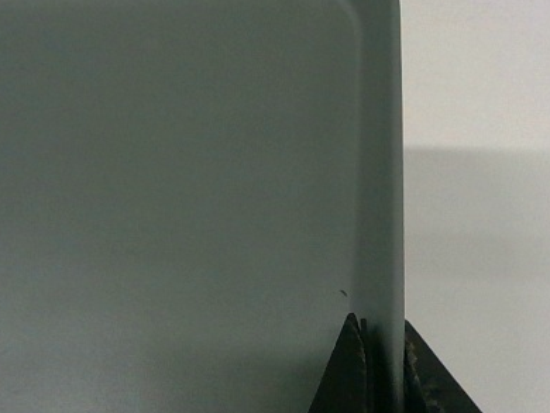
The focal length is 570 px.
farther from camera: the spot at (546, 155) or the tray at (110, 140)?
The spot at (546, 155).

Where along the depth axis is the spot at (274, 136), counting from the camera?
5.1 in.

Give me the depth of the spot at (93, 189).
5.1 in.

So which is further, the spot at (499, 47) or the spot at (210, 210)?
The spot at (499, 47).

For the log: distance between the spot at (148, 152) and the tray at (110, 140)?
0.4 in.

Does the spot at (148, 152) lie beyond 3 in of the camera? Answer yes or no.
Yes.

